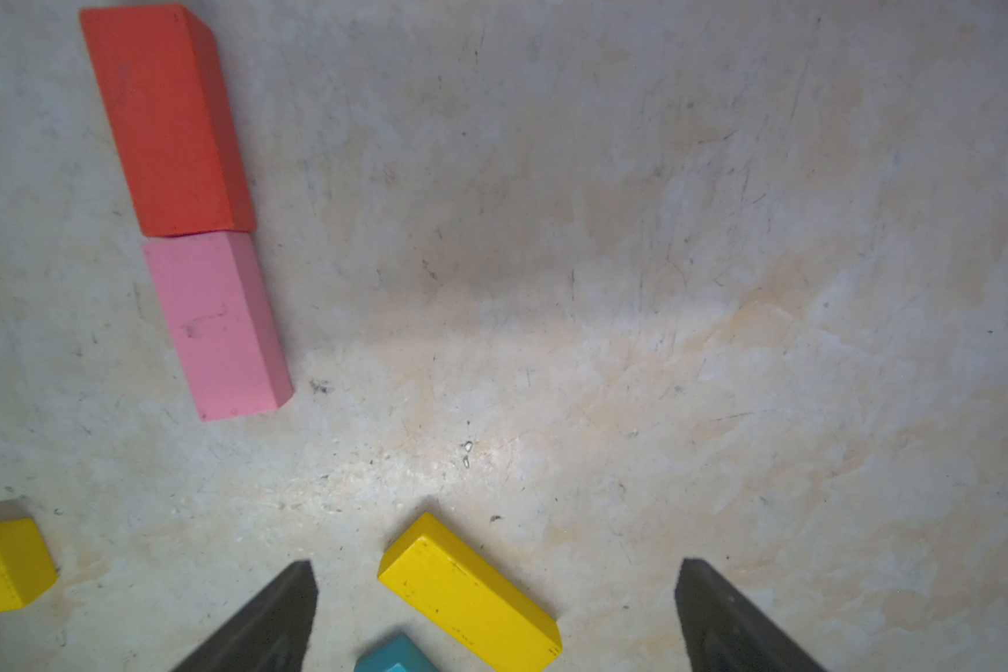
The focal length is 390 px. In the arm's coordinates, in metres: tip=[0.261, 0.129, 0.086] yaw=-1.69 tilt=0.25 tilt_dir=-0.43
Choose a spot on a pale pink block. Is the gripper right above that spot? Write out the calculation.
Pale pink block: pixel (204, 267)
Spot straight below the gripper: (490, 426)
Offset right in the image ≈ -0.095 m
Offset up in the image ≈ 0.063 m
Image right, in the arm's axes = (cos(yaw), sin(yaw)) = (cos(-1.69), sin(-1.69)) = (-0.119, -0.993)
Image up, in the arm's axes = (-sin(yaw), cos(yaw)) = (0.993, -0.119)
Move = offset right × image right + offset up × image up = -0.095 × (-0.119, -0.993) + 0.063 × (0.993, -0.119) = (0.074, 0.087) m
New position = tip + move = (0.261, 0.129) + (0.074, 0.087) = (0.335, 0.216) m
Length of the move = √(0.074² + 0.087²) = 0.114 m
Lined up (within 0.02 m)? 0.114 ≥ 0.02, so no
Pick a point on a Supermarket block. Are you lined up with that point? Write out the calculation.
Supermarket block: pixel (154, 50)
Spot straight below the gripper: (490, 426)
Offset right in the image ≈ -0.099 m
Offset up in the image ≈ 0.122 m
Image right, in the arm's axes = (cos(yaw), sin(yaw)) = (cos(-1.69), sin(-1.69)) = (-0.119, -0.993)
Image up, in the arm's axes = (-sin(yaw), cos(yaw)) = (0.993, -0.119)
Move = offset right × image right + offset up × image up = -0.099 × (-0.119, -0.993) + 0.122 × (0.993, -0.119) = (0.133, 0.084) m
New position = tip + move = (0.261, 0.129) + (0.133, 0.084) = (0.394, 0.213) m
Length of the move = √(0.133² + 0.084²) = 0.157 m
Lined up (within 0.02 m)? 0.157 ≥ 0.02, so no
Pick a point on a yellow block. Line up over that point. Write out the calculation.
Yellow block: pixel (432, 569)
Spot straight below the gripper: (490, 426)
Offset right in the image ≈ -0.025 m
Offset up in the image ≈ -0.052 m
Image right, in the arm's axes = (cos(yaw), sin(yaw)) = (cos(-1.69), sin(-1.69)) = (-0.119, -0.993)
Image up, in the arm's axes = (-sin(yaw), cos(yaw)) = (0.993, -0.119)
Move = offset right × image right + offset up × image up = -0.025 × (-0.119, -0.993) + (-0.052) × (0.993, -0.119) = (-0.049, 0.031) m
New position = tip + move = (0.261, 0.129) + (-0.049, 0.031) = (0.212, 0.160) m
Length of the move = √((-0.049)² + 0.031²) = 0.058 m
Already lined up (within 0.02 m)? 0.058 ≥ 0.02, so no
